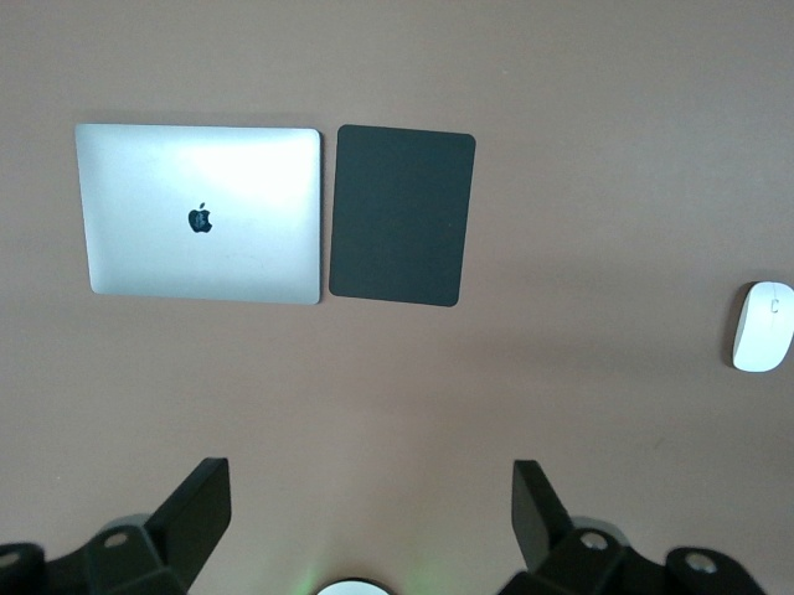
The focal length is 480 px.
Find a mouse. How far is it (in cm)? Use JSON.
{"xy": [763, 325], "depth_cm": 56.3}
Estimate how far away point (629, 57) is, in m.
0.535
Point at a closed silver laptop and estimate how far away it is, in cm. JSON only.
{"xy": [200, 215], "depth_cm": 59.4}
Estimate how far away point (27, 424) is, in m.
0.676
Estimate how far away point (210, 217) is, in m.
0.594
